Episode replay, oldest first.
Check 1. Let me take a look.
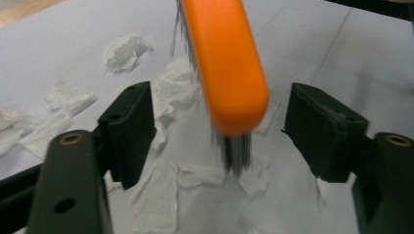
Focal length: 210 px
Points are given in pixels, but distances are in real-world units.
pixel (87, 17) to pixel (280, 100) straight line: 0.300 m
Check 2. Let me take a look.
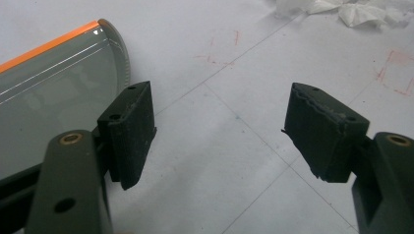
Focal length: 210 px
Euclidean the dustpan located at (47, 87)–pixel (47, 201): 0.162 m
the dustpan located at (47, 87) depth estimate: 0.176 m
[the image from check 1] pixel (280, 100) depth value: 0.223 m
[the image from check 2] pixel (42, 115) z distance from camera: 0.165 m
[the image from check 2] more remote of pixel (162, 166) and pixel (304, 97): Pixel (162, 166)
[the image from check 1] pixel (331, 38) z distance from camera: 0.295 m
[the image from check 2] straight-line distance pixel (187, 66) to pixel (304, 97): 0.117 m
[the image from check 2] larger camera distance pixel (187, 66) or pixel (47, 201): Pixel (187, 66)
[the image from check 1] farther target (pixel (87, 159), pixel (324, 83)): Pixel (324, 83)
